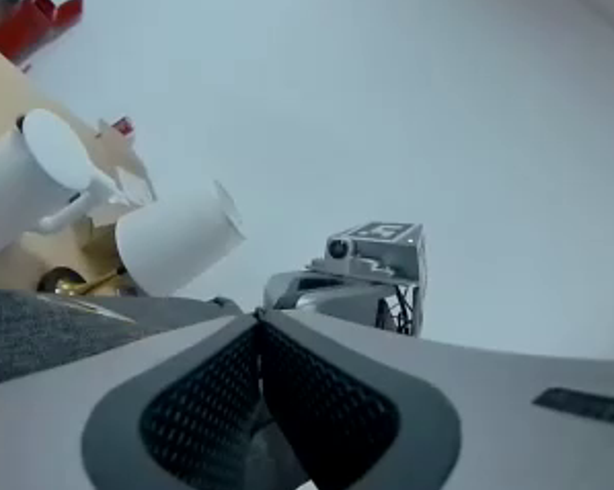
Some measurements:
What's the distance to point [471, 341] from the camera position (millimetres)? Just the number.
690
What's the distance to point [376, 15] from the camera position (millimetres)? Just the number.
877
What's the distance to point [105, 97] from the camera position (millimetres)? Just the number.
941
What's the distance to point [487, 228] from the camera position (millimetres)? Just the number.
731
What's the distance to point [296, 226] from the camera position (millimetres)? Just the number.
785
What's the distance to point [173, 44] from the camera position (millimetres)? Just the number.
962
